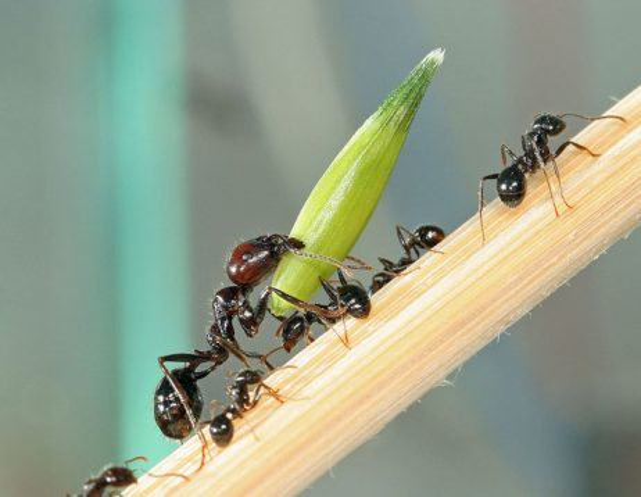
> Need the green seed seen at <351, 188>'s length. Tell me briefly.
Tip to tip, the green seed seen at <351, 188> measures about 1.2 cm.
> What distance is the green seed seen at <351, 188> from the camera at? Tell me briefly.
The depth of the green seed seen at <351, 188> is 4.7 cm.
